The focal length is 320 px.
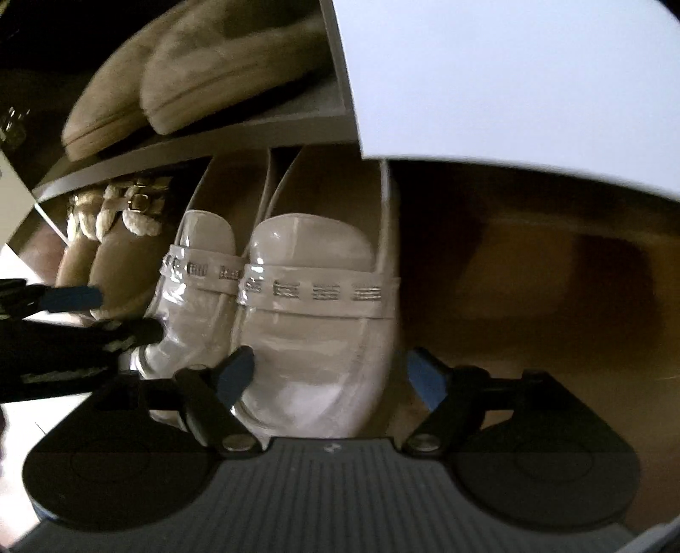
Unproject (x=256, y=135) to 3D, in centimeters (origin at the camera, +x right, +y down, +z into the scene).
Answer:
(-4.9, -8.7, 17.2)

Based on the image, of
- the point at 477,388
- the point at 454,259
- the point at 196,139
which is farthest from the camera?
the point at 454,259

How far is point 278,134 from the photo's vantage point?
16.9cm

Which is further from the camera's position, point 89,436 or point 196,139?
point 196,139

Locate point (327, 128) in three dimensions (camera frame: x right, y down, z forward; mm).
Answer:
(-7, -84, 160)

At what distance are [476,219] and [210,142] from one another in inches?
8.68

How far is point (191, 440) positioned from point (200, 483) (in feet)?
0.045

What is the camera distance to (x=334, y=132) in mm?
161

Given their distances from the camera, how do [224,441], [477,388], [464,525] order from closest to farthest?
[464,525] < [224,441] < [477,388]

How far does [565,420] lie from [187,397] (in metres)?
0.094

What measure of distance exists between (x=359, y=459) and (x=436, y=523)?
20 millimetres

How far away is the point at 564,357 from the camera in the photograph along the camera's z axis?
0.651 ft

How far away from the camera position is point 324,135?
6.46 inches

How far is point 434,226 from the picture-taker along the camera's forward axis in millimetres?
262

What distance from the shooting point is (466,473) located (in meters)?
0.046

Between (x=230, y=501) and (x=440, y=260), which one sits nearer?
(x=230, y=501)

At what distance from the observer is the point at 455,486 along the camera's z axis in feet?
0.144

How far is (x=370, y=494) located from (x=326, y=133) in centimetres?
16.7

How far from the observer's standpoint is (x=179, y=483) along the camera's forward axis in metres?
0.043

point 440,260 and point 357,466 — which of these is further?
point 440,260

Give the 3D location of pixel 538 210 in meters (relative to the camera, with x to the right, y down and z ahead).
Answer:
(0.186, -0.066, 0.252)

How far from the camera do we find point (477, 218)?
25.8 cm

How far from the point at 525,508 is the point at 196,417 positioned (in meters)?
0.071
